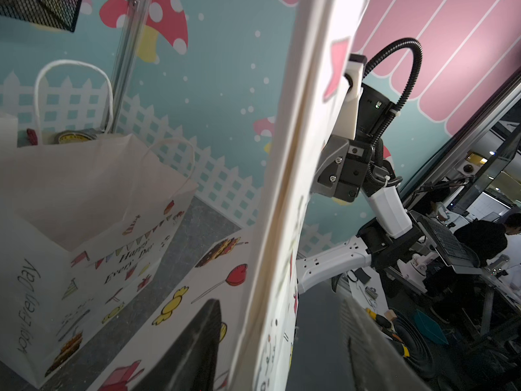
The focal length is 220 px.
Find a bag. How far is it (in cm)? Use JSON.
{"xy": [73, 213], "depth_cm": 34.9}
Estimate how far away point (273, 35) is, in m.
0.63
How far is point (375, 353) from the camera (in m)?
0.06
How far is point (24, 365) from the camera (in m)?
0.29
